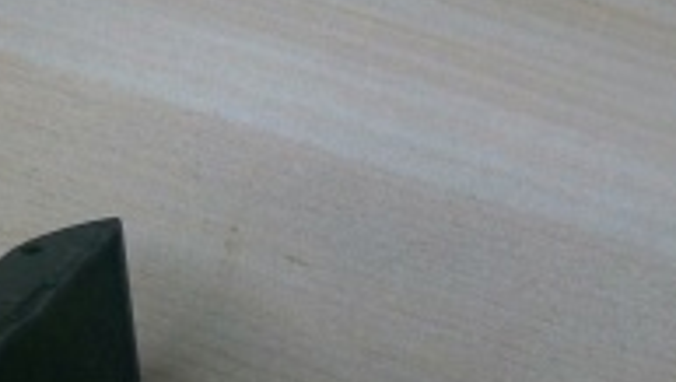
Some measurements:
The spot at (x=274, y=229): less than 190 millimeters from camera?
yes
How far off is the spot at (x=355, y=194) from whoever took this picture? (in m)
0.112 meters
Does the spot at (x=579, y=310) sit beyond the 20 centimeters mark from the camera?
no
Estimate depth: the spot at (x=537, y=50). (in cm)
12.3 centimeters
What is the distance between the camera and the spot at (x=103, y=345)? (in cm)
7.9 centimeters
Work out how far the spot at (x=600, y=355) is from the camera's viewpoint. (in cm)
9.8 centimeters
